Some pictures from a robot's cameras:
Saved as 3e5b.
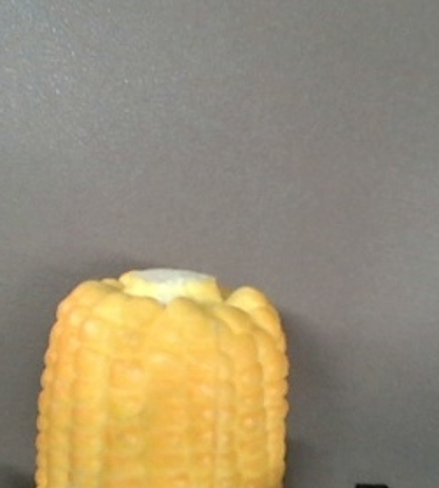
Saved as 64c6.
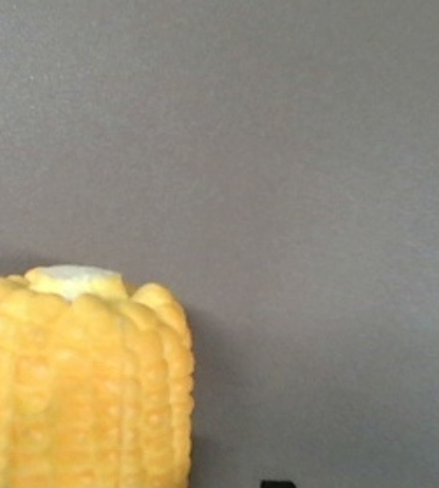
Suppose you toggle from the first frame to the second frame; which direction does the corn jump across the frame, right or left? left
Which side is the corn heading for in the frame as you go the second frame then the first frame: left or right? right
